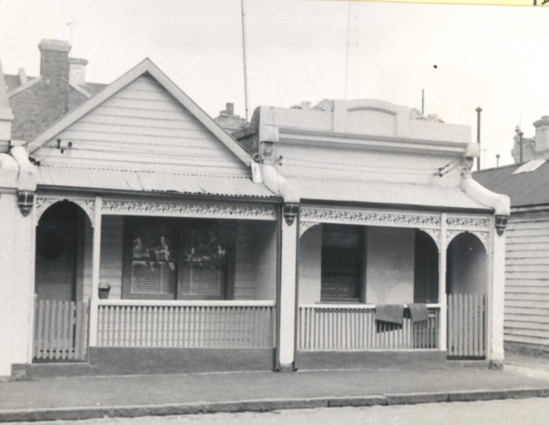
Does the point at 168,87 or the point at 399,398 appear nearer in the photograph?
the point at 399,398

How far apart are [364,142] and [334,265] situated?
2581 mm

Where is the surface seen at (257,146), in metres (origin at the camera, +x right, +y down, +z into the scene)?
(-0.33, -1.29, 17.16)

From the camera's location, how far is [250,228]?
55.7 ft

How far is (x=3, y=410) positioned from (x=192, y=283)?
6235 mm

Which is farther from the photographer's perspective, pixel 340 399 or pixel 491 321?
pixel 491 321

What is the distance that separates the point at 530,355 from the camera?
65.9 feet

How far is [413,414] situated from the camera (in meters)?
11.8

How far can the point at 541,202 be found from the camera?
65.7 feet

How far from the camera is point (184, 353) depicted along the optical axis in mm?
14922

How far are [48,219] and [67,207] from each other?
398 mm

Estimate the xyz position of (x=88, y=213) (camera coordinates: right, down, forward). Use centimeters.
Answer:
(-305, 2, 1434)

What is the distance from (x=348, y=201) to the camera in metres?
16.0

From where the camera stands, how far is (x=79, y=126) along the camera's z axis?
15570 mm

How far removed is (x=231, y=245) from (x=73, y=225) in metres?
3.04

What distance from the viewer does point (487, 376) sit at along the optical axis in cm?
1552

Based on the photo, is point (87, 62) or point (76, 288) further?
point (87, 62)

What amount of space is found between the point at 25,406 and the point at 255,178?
22.3 feet

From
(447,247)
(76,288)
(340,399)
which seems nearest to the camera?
(340,399)

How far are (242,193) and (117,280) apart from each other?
281 centimetres

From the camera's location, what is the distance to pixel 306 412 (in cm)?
1172

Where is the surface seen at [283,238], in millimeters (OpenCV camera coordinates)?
(151, 460, 15523)

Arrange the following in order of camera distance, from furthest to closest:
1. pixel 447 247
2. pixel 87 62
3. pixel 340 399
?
1. pixel 87 62
2. pixel 447 247
3. pixel 340 399
